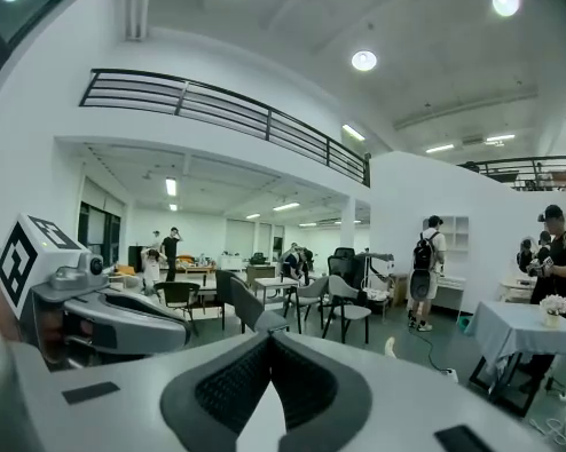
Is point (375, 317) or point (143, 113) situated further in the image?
point (375, 317)

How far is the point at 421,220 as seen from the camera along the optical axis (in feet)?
11.037

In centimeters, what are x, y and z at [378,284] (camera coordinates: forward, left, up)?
(294.7, -181.5, -105.7)

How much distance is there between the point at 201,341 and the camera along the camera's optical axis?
1.567m

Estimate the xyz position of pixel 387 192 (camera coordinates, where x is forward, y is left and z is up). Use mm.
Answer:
(4175, -2711, 892)

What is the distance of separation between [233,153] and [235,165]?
75.2cm

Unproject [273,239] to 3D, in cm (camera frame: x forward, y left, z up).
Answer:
(608.2, 34.1, -48.4)

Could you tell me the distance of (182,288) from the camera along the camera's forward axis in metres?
1.614

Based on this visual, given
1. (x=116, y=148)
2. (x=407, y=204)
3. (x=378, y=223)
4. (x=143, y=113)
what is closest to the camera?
(x=143, y=113)

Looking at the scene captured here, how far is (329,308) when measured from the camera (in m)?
2.969

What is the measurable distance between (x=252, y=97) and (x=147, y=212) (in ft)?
16.240

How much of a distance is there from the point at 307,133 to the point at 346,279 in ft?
10.652

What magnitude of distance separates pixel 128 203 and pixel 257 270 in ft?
15.989

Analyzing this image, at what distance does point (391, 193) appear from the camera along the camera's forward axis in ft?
13.410

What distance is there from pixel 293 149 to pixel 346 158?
1.726 m

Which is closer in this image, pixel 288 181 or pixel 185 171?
pixel 185 171

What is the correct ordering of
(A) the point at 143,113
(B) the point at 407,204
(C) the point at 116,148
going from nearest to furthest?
(A) the point at 143,113, (C) the point at 116,148, (B) the point at 407,204

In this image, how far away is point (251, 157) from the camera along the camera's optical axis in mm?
2729

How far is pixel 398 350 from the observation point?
1.587 meters

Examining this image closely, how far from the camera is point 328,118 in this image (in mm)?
4422

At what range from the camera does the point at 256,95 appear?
10.442ft

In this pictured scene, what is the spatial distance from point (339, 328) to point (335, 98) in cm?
539.0
